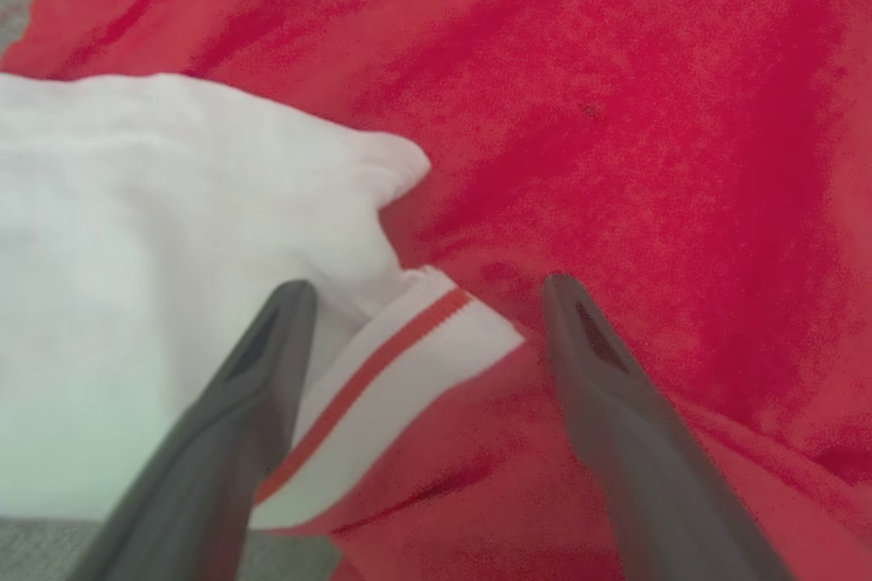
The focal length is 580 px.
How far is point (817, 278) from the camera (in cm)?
12.0
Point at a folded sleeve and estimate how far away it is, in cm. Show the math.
Position in the image: (1, 260)
Endpoints: (50, 519), (77, 82)
Apparent span = √((77 − 50)² + (519 − 82)²) = 438 px
Actual span ≈ 8.5 cm
Depth = focal length × actual span ÷ apparent span = 580 × 8.5 ÷ 438 = 11.3 cm
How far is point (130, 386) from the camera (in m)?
0.096
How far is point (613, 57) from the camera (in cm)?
13.5
